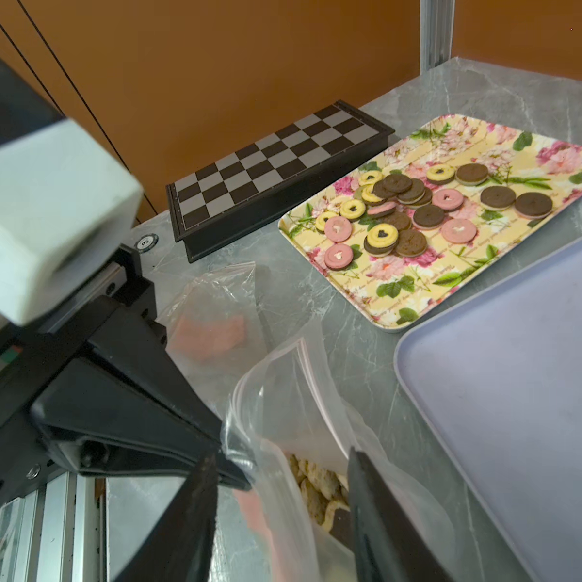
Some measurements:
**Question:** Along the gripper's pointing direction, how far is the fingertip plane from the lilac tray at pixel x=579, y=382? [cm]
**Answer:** 10.9 cm more.

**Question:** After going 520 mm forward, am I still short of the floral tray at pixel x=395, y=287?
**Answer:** No.

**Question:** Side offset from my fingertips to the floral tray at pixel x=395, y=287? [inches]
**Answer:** My estimate is 4.1 in to the right.

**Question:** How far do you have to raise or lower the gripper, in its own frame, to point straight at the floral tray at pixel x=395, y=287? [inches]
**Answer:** The gripper should go 2.1 in down.

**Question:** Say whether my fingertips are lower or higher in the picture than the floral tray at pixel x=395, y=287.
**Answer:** In the picture, the fingertips appear lower than the floral tray at pixel x=395, y=287.

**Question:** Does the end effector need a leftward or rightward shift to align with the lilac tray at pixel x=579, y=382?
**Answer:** Right.

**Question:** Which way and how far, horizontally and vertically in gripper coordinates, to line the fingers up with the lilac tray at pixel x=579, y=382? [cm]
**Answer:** It's 20.0 cm to the right and 6.6 cm down.

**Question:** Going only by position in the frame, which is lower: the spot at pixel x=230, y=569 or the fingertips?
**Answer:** The spot at pixel x=230, y=569 is lower in the frame.

